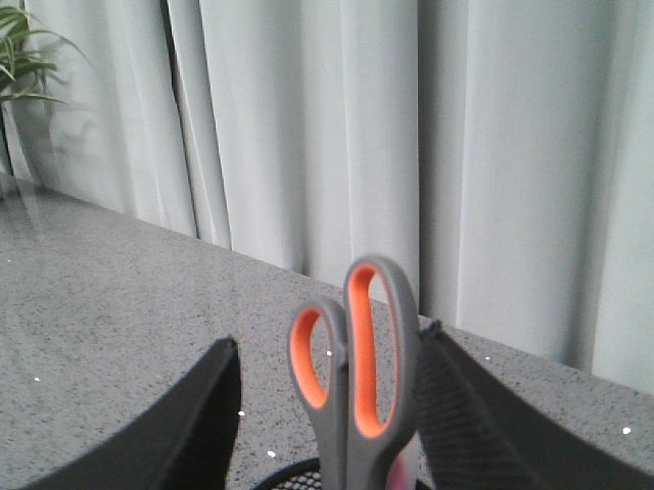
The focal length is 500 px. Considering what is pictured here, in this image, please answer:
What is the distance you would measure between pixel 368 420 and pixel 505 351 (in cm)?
28.2

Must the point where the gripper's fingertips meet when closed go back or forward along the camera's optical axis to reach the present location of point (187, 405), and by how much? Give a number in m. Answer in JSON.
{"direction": "back", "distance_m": 0.035}

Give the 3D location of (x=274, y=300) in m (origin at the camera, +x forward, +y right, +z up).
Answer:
(0.526, -0.060, -0.070)

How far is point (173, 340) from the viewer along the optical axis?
1.515ft

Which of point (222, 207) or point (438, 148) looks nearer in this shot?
point (438, 148)

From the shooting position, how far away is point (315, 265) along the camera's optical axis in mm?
586

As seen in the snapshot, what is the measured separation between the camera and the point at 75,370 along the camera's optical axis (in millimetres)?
425

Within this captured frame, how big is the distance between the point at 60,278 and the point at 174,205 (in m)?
0.172

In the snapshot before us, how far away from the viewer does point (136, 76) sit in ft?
2.131

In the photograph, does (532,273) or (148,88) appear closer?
(532,273)

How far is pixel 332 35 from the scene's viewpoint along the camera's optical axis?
465 millimetres

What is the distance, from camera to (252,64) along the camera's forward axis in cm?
51.4

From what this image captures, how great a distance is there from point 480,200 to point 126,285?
400 millimetres

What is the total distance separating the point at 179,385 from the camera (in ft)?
0.293

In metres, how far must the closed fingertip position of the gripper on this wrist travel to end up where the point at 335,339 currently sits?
0.085

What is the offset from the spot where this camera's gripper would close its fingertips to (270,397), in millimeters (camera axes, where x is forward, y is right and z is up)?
(267, -47, -93)

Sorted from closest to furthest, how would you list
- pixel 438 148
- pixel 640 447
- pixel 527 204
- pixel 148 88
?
pixel 640 447 → pixel 527 204 → pixel 438 148 → pixel 148 88

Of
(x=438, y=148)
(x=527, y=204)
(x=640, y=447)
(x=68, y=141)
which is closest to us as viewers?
(x=640, y=447)

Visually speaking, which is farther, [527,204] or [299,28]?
[299,28]

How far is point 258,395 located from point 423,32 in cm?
32.8

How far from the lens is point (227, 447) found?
0.095 meters

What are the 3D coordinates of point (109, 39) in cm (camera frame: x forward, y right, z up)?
(68.4, -30.0, 26.5)

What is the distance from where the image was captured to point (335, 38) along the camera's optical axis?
46.1 centimetres

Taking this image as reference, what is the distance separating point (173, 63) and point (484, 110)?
42.1 centimetres

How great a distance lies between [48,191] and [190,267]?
1.705 ft

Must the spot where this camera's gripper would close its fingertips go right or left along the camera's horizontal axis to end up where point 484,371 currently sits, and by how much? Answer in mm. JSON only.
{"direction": "right", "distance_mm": 27}

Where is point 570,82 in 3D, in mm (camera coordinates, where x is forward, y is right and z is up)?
(355, 168, 107)
